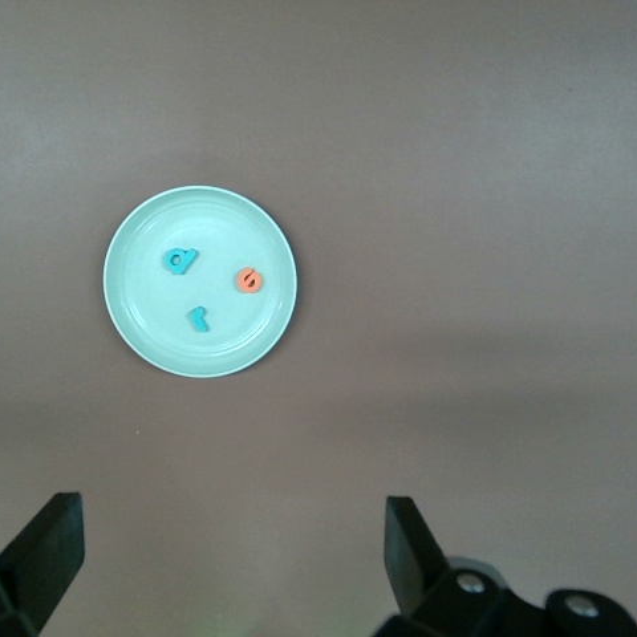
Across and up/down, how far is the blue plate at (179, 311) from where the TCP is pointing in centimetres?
8.5 to the left, 2.4 up
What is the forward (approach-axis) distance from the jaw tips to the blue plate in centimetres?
39.4
